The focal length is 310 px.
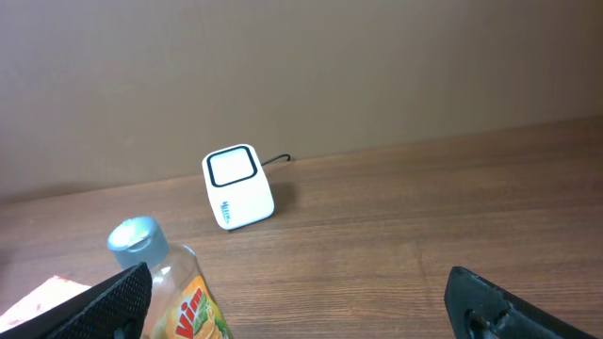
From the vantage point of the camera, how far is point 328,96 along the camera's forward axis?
0.58 meters

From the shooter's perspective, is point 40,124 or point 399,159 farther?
point 40,124

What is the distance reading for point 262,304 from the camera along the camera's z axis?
1.067 feet

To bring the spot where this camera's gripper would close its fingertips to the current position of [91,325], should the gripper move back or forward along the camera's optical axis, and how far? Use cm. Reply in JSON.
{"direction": "back", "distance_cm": 2.6}

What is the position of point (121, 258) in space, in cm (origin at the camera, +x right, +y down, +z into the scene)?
(-10.9, 5.5, 18.6)

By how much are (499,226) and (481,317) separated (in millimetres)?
342

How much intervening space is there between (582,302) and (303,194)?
354 millimetres

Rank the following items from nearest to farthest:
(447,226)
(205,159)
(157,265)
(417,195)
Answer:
(157,265) → (447,226) → (417,195) → (205,159)

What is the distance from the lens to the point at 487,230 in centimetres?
35.7

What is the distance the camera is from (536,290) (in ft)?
0.91

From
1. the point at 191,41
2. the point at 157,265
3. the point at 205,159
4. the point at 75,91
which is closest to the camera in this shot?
the point at 157,265

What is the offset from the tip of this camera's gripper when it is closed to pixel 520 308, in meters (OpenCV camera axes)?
(0.049, -0.004, -0.028)

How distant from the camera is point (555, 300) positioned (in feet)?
0.87

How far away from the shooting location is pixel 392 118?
0.59m

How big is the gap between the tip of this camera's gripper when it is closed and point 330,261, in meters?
0.28

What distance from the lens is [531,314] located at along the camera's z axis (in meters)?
0.06

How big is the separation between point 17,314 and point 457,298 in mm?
293

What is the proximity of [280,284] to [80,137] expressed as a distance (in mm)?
602

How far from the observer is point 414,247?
356 millimetres

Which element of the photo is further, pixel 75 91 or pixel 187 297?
pixel 75 91

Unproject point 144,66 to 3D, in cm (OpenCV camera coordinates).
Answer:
(-29.7, -19.7, 58.5)

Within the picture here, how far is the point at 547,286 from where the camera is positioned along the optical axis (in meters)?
0.28

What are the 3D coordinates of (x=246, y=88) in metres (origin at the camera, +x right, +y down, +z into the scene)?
(-0.100, -0.154, 0.590)

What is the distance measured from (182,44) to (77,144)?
0.35m

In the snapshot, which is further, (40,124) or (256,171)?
(40,124)

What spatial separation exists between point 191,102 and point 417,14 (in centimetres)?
44.3

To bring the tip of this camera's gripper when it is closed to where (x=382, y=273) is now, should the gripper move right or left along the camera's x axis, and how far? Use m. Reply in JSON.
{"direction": "right", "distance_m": 0.092}
